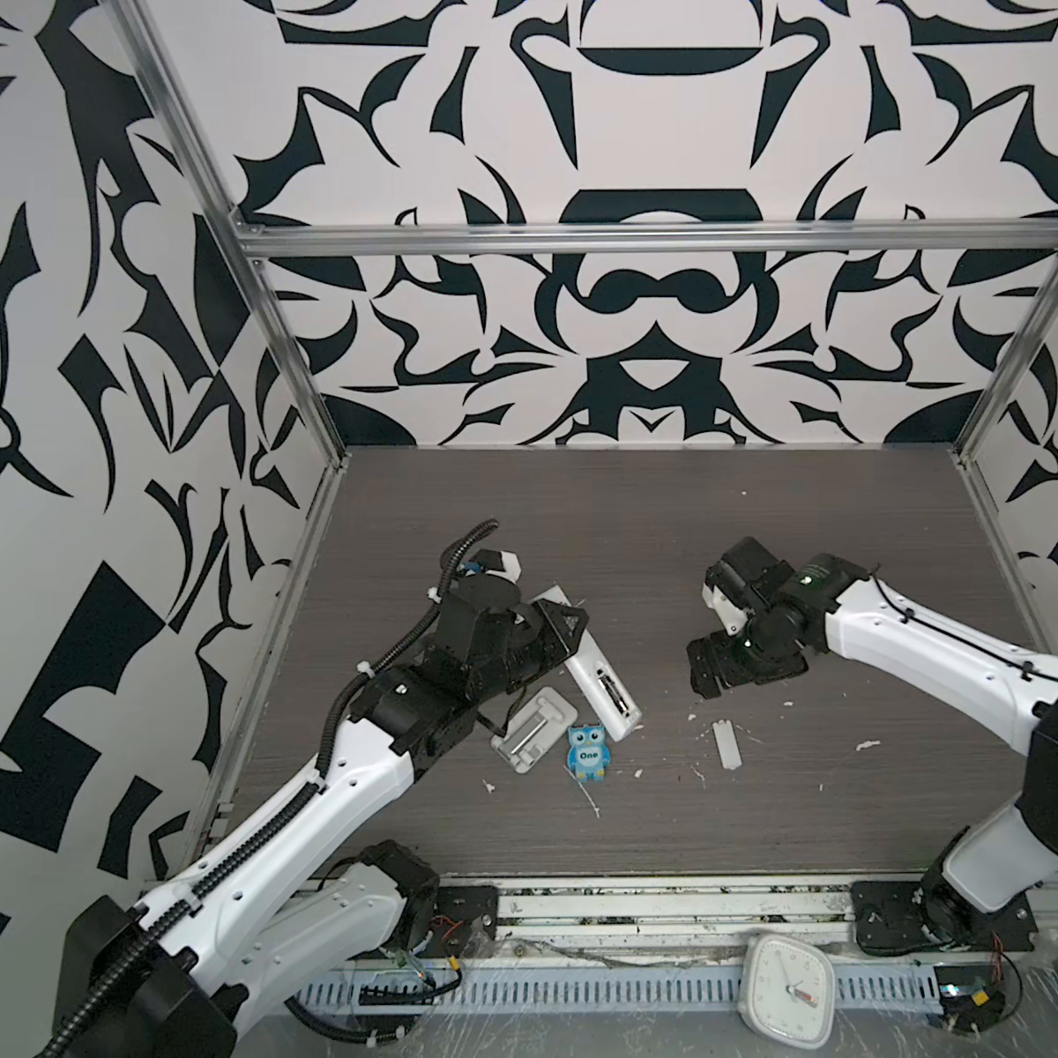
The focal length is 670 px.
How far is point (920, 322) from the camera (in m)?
1.08
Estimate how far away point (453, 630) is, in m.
0.57
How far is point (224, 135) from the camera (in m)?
0.86
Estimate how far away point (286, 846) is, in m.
0.45
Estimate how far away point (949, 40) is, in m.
0.78
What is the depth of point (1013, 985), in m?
0.71
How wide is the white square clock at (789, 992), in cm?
9.8
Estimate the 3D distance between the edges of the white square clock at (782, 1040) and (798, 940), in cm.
8.7
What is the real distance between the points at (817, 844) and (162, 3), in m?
1.24
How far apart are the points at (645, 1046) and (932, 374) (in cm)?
104.6
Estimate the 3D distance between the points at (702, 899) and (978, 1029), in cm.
30.0
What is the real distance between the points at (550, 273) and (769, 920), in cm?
91.0
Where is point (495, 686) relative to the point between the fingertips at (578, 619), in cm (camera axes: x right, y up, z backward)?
-6.7, -3.8, 15.9
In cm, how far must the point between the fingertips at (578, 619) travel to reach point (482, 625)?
21.6
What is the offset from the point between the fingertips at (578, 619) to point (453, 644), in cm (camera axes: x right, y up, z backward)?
-9.3, 1.0, 21.0
